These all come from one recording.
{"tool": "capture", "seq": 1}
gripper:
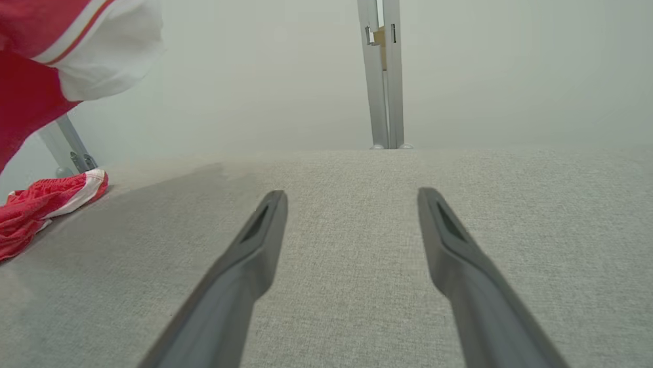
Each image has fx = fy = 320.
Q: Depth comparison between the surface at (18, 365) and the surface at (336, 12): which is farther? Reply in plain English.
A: Comparing the surface at (18, 365) with the surface at (336, 12), the object at greater depth is the surface at (336, 12).
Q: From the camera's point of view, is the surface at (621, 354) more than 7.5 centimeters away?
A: yes
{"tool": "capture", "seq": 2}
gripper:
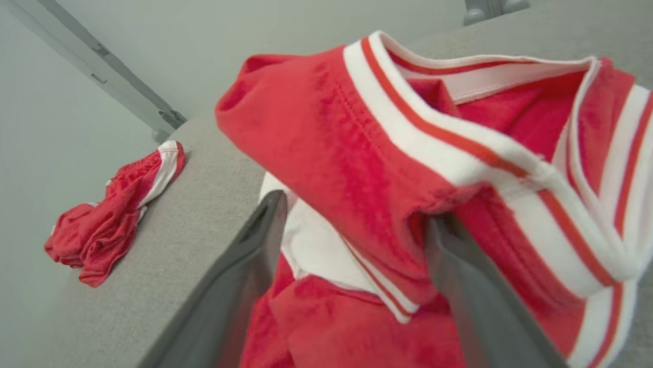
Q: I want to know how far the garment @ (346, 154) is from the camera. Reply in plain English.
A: The photo places the garment @ (346, 154) at a depth of 11.3 centimeters.
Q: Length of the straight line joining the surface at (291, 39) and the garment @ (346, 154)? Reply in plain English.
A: Taking depth into account, the surface at (291, 39) and the garment @ (346, 154) are 70.4 centimeters apart.
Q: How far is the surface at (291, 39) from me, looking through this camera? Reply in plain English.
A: The distance from the camera to the surface at (291, 39) is 73.3 centimeters.
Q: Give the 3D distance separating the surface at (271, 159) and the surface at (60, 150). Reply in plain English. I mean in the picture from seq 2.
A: The surface at (271, 159) and the surface at (60, 150) sit about 96.4 centimeters from each other.
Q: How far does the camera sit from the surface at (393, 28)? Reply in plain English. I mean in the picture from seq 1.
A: Measured from the camera, the surface at (393, 28) is 63.3 centimeters away.
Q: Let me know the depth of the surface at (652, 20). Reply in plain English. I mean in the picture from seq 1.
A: Relative to the camera, the surface at (652, 20) sits at a depth of 49.9 centimeters.
